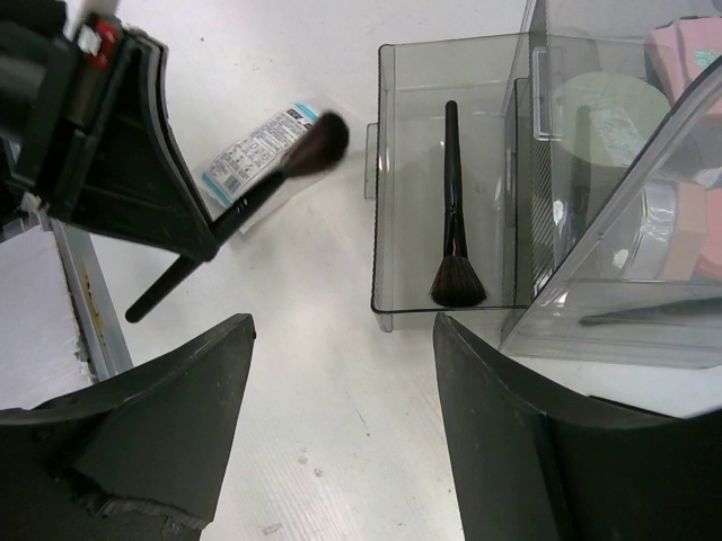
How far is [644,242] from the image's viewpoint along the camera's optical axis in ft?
0.70

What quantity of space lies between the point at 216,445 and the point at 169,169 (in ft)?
0.55

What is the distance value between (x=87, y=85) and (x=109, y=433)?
0.19 meters

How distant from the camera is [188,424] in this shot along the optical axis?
0.10 m

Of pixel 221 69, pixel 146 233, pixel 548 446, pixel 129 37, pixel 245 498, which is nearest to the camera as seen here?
pixel 548 446

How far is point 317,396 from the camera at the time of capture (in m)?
0.37

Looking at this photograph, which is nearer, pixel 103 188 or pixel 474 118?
pixel 103 188

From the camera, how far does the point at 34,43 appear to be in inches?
7.31

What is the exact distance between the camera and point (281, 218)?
437 millimetres

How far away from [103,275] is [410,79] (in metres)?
0.35

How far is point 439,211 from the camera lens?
1.377 ft

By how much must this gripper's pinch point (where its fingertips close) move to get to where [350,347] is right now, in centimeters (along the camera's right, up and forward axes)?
(-0.3, -4.4, 22.9)

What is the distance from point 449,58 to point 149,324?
1.192 ft

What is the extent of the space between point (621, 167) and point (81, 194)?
296mm

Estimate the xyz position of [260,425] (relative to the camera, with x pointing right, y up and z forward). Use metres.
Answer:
(-0.083, -0.122, 0.362)

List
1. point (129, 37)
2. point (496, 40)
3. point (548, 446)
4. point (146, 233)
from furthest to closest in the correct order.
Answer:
point (496, 40) > point (146, 233) > point (129, 37) > point (548, 446)

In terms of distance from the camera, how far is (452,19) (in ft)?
1.69

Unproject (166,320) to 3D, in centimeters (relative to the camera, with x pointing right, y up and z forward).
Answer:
(-18.1, -4.0, 40.9)

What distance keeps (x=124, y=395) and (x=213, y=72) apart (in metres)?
0.54

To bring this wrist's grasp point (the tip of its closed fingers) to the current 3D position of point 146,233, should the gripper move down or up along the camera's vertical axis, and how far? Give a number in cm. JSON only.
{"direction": "up", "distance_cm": 4.1}

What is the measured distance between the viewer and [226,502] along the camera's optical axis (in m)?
0.34

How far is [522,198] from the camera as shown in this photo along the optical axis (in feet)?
1.09

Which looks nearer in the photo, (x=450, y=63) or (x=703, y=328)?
(x=703, y=328)

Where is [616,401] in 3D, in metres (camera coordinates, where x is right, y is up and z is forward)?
(0.197, -0.096, 0.338)

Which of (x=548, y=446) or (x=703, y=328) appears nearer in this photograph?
(x=548, y=446)

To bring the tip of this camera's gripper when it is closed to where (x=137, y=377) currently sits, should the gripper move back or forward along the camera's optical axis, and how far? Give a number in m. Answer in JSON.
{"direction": "back", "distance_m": 0.060}

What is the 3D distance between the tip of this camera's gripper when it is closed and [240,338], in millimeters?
34
